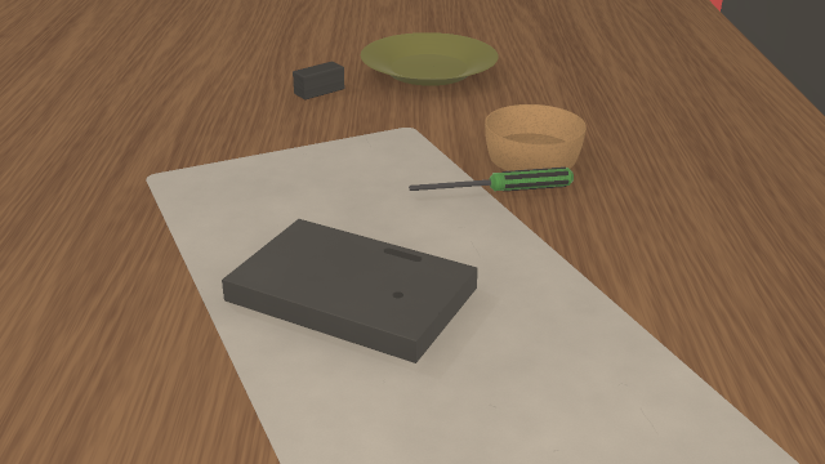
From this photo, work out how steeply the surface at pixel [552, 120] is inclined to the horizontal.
82 deg
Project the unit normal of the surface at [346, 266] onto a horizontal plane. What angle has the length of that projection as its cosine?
90 deg
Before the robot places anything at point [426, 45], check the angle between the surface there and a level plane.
26 deg
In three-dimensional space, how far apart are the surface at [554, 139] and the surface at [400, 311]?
30.1 centimetres
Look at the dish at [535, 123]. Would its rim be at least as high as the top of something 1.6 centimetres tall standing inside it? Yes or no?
yes
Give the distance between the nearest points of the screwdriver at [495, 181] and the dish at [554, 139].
0.9 centimetres
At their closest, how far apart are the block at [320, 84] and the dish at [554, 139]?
18.3 centimetres
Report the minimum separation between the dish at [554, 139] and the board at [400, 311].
16.3 centimetres
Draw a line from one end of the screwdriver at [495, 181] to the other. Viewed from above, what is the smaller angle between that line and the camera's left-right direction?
10 deg
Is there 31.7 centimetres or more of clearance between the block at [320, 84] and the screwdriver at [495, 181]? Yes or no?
no
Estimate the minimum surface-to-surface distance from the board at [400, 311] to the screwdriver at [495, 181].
9.0 centimetres
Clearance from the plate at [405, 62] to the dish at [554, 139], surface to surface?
10.8 centimetres
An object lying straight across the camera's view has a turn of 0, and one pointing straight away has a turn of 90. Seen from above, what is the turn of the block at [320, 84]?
38 deg
